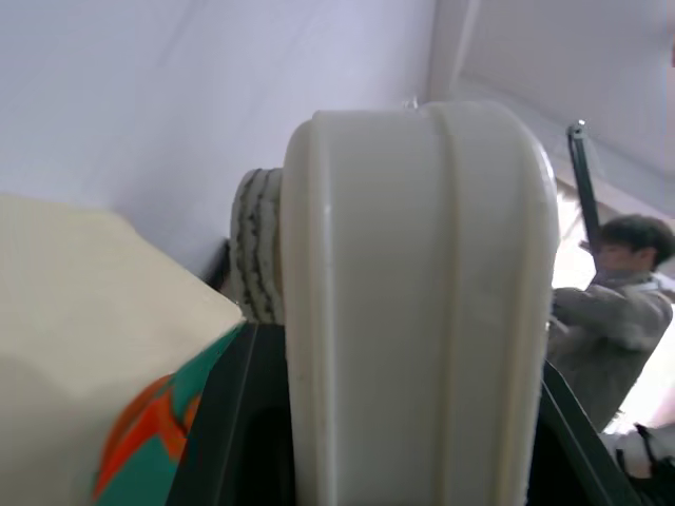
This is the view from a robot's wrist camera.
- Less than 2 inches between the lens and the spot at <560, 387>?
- No.
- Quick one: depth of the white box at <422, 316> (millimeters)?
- 58 millimeters.
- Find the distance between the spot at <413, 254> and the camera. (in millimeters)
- 56 millimeters.
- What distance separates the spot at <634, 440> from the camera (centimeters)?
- 41.3 centimeters.
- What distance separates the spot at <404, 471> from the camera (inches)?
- 2.4 inches.
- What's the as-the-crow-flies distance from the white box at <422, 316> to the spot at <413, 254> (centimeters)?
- 0.9 centimeters.
